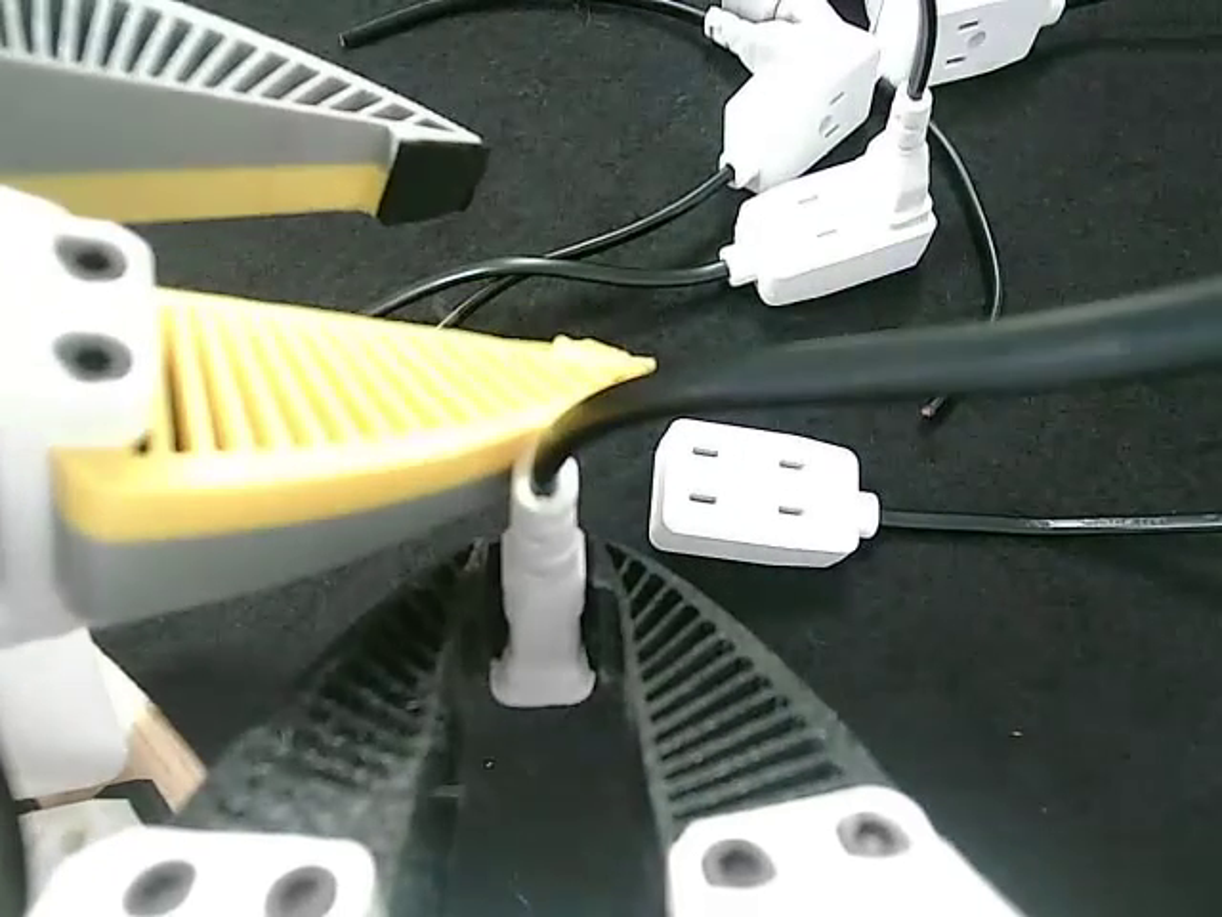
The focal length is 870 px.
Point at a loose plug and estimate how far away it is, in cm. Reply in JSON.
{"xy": [543, 640], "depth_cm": 12.4}
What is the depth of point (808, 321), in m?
0.248
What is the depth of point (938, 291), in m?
0.250
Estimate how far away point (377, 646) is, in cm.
10.3
